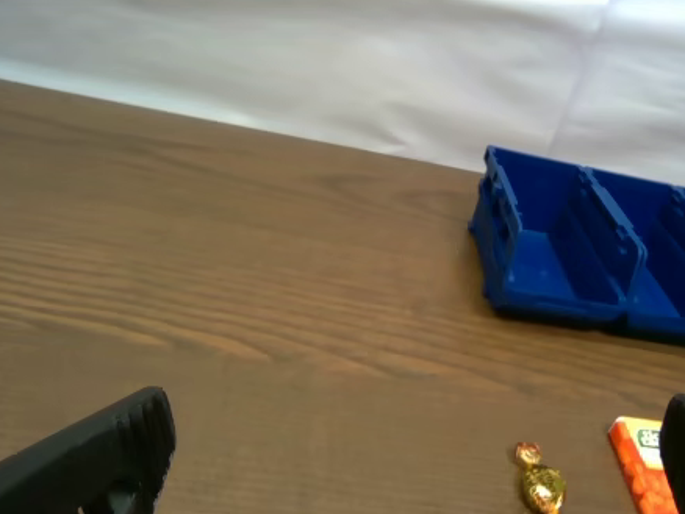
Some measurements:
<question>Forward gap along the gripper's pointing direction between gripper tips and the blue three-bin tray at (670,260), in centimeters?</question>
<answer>The blue three-bin tray at (670,260): 35.3 cm.</answer>
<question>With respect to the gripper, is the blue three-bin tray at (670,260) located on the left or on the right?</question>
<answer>Right, no doubt.</answer>
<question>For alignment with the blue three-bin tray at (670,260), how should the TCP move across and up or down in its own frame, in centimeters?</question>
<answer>Shift 22.2 cm to the right and 15.4 cm down.</answer>
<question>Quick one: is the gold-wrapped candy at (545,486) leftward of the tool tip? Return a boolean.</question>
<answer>false</answer>
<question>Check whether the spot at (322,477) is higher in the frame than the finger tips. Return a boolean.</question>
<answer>False.</answer>
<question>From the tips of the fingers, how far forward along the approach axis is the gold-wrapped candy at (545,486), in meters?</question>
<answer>Approx. 0.113 m.</answer>
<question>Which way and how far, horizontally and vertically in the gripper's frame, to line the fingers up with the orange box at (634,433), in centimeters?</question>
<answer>To center the orange box at (634,433) on the tool axis, the gripper moves 12.7 cm to the right and 16.7 cm down.</answer>
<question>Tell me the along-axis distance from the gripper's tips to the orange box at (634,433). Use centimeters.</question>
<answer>It's 15.6 cm.</answer>
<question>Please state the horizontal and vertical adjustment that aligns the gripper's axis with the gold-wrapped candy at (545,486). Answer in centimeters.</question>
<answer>The in-plane displacement from the gripper axis to the gold-wrapped candy at (545,486) amounts to 6.6 cm to the right and 16.3 cm down.</answer>
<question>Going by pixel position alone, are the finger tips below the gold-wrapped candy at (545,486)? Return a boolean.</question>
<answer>False.</answer>
